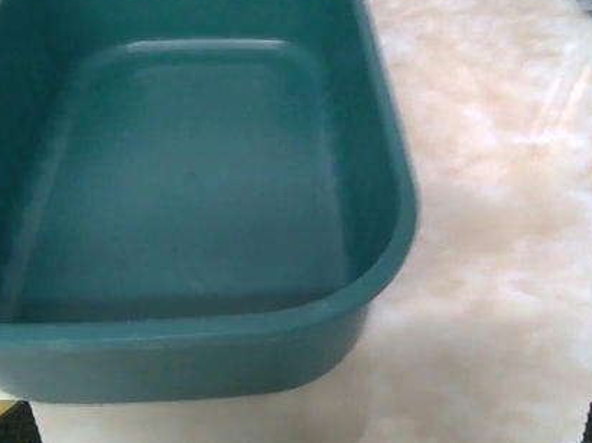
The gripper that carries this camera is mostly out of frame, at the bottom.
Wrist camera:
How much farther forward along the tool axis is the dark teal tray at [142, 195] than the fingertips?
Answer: About 0.165 meters along the axis.
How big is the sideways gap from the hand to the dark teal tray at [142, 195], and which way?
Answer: My estimate is 0.076 meters to the left.
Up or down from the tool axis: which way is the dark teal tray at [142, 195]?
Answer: It's down.
